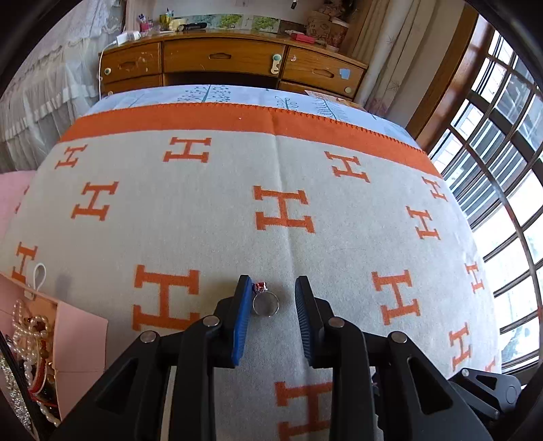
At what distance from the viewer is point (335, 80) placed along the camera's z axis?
66.6 cm

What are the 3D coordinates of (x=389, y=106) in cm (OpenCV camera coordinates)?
(52.1, -54.0, 68.2)

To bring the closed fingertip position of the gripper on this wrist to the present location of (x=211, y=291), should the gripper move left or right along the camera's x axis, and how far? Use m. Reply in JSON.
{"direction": "left", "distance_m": 0.036}

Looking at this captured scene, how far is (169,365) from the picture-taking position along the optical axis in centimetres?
6.5

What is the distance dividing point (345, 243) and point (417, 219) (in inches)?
4.61

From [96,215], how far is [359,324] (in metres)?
0.22

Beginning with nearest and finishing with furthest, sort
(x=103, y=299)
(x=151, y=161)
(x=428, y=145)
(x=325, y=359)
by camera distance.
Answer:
1. (x=325, y=359)
2. (x=103, y=299)
3. (x=151, y=161)
4. (x=428, y=145)

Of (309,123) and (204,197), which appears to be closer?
(204,197)

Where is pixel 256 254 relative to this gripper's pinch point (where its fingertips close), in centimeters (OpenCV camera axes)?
(-0.9, -1.8, 1.0)

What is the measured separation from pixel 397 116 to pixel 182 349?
3.195ft

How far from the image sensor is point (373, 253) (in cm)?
15.9

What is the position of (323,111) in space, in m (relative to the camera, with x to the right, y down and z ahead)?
(0.087, -0.196, 0.297)

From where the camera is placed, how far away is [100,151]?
168 millimetres

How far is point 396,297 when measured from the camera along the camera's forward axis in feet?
0.46

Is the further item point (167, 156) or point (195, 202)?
point (167, 156)

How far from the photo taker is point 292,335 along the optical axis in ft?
0.38

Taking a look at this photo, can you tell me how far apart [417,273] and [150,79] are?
1.05 m

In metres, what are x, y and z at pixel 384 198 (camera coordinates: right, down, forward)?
(0.123, -0.035, 0.200)

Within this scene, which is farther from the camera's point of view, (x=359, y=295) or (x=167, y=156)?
(x=167, y=156)

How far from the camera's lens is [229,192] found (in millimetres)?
166

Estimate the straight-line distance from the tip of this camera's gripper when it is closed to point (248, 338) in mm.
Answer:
37

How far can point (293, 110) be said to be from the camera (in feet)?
0.87

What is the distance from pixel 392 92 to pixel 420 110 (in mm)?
176

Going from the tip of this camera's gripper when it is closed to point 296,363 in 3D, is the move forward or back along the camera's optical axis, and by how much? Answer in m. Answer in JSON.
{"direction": "back", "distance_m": 0.024}

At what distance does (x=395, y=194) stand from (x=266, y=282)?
18.3 cm

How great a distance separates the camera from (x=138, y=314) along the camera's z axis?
0.10m

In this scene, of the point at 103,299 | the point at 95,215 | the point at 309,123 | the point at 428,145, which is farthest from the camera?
the point at 428,145
